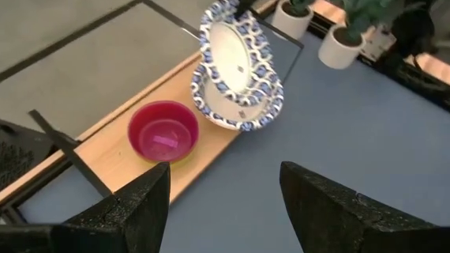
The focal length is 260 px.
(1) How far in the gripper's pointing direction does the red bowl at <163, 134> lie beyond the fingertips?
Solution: 33.3 centimetres.
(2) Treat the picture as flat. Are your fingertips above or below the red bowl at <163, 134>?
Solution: Below.
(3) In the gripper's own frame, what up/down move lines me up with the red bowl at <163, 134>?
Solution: 11.1 centimetres down.
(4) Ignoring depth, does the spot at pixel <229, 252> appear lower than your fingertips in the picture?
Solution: Yes.
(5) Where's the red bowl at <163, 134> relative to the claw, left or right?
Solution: Left.
